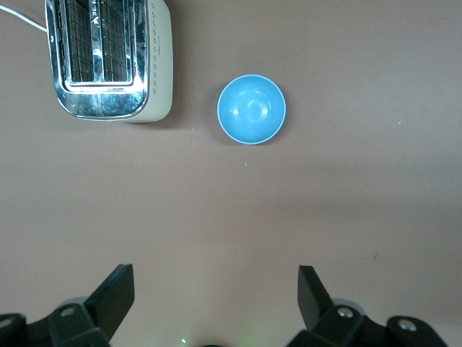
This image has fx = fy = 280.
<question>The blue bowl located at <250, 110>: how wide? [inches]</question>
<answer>5.4</answer>
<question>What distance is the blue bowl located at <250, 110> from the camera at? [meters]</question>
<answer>0.593</answer>
